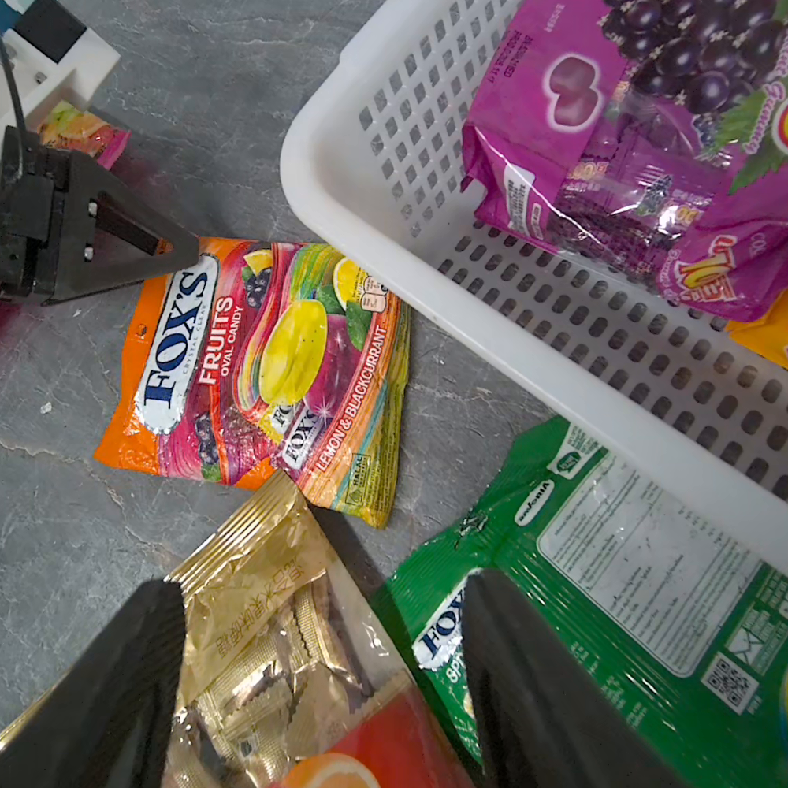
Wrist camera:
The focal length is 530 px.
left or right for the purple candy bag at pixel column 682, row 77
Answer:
right
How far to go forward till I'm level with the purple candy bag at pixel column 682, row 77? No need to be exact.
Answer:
7in
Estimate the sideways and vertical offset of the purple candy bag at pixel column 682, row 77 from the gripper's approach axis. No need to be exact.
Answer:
right: 6in; up: 3in
